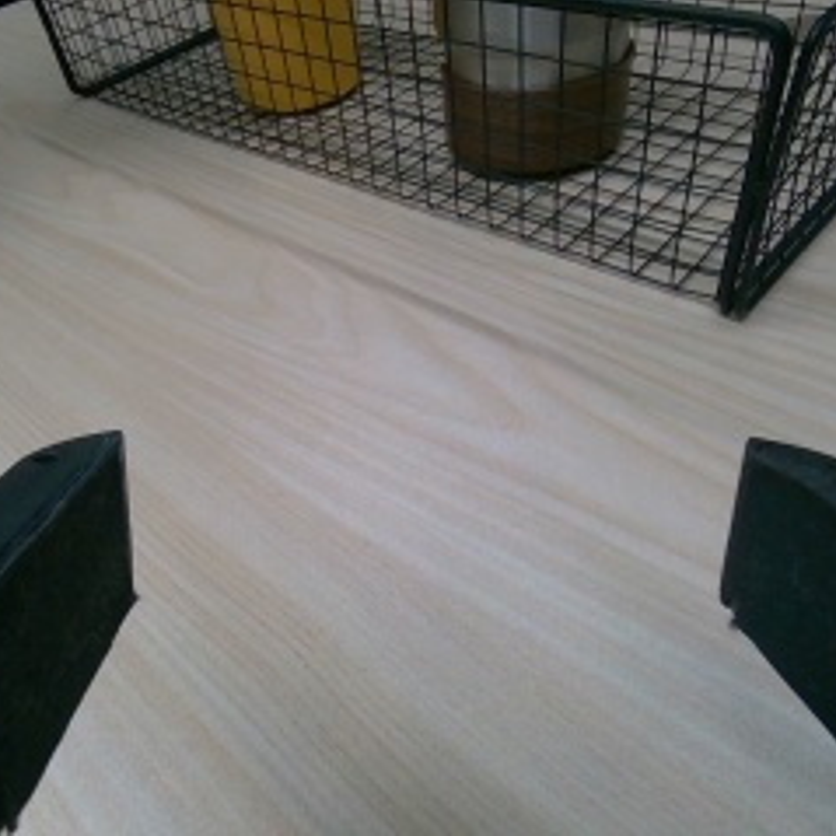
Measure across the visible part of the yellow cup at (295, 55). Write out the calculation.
Real span ≈ 6.0 cm
Endpoints: (225, 55), (358, 55)
Span in pixels = 358 - 225 = 133 px
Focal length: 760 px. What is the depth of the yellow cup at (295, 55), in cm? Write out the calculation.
Depth = focal length * real span / span in pixels = 760 * 6.0 / 133 = 34.3 cm
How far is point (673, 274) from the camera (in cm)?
22.7
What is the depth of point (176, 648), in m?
0.165
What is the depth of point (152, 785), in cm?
14.5
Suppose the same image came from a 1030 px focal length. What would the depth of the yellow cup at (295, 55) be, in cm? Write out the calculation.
Depth = focal length * real span / span in pixels = 1030 * 6.0 / 133 = 46.5 cm
